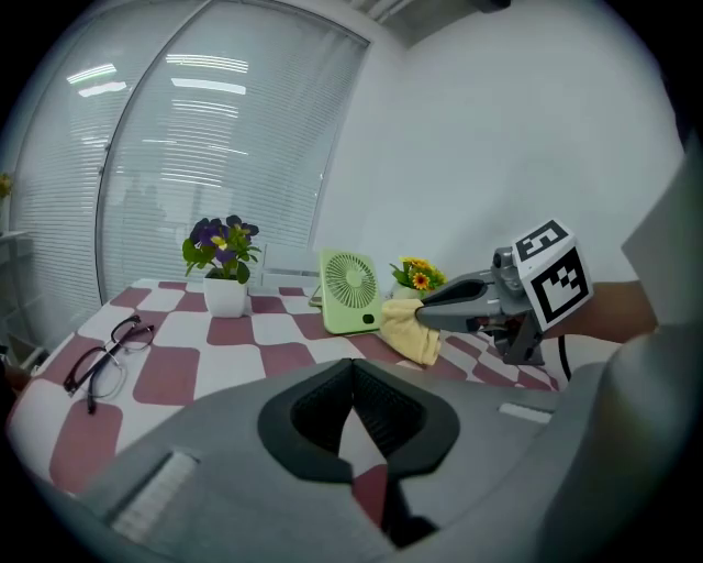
range to the green desk fan seen at (349,291): 299 mm
camera depth of the potted purple plant seen at (223,264): 202 mm
distance to point (247,192) minus distance to point (402,363): 352 mm
point (224,244) distance from lens: 190 mm
range the green desk fan seen at (349,291) to the potted purple plant seen at (223,264): 209 mm
point-to-point distance point (332,322)–point (247,192): 668 mm
